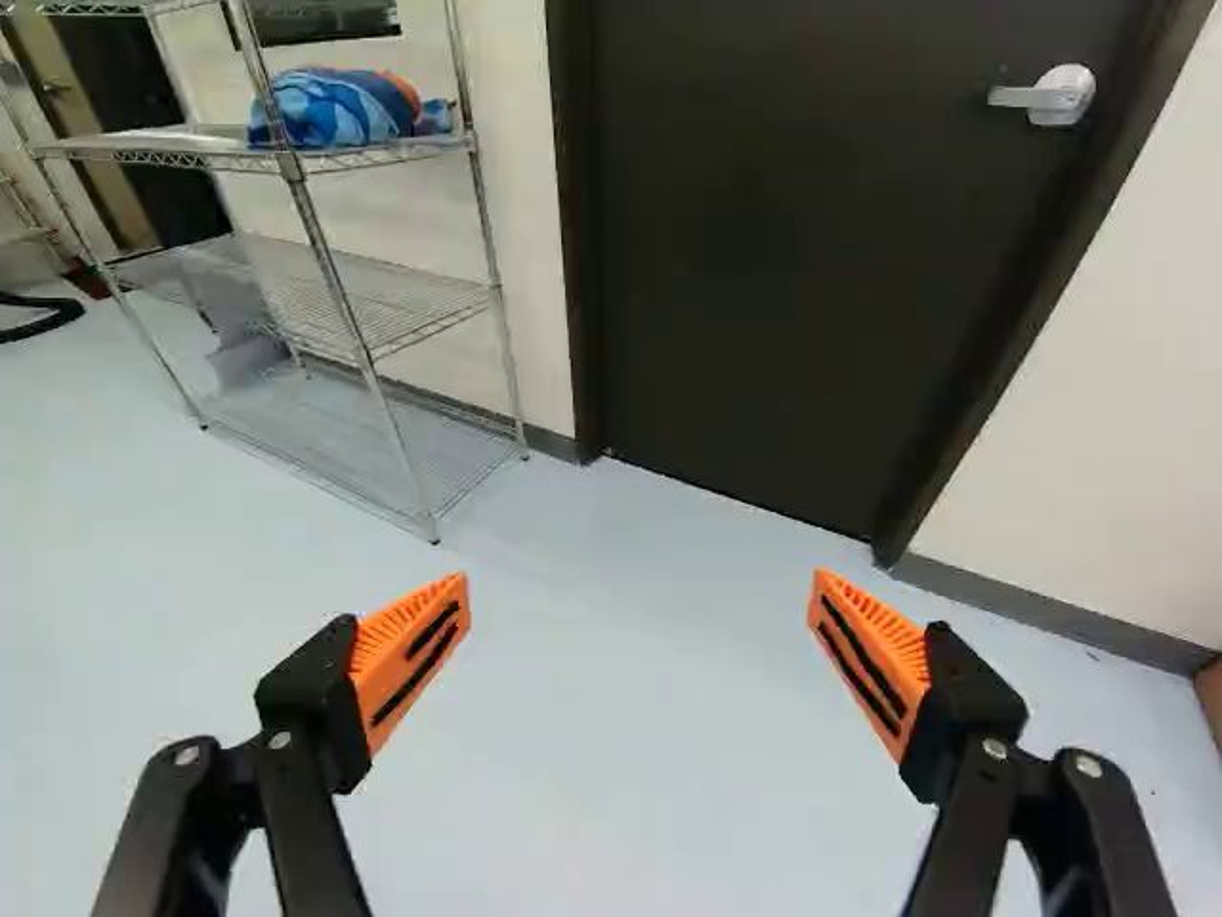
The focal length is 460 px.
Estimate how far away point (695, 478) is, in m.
1.410
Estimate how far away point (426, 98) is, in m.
0.938
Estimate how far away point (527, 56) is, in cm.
83.2
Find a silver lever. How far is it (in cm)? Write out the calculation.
Pixel: (1058, 100)
Endpoints: (990, 94), (1093, 94)
Size in pixels = 1093 - 990 = 103 px
Physical size ~ 13.7 cm
Depth = focal length * physical size / size in pixels = 460 * 13.7 / 103 = 61.2 cm
